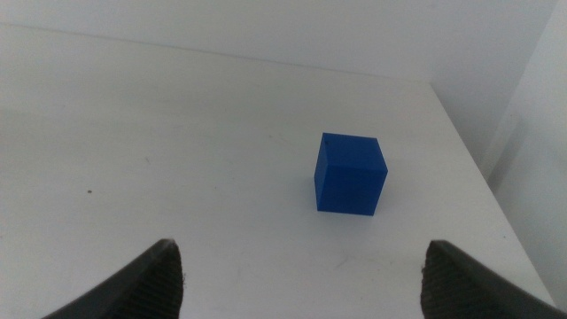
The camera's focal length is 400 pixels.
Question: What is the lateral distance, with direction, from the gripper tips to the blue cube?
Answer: Right by 4.8 cm.

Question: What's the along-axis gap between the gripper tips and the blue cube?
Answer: 20.7 cm.

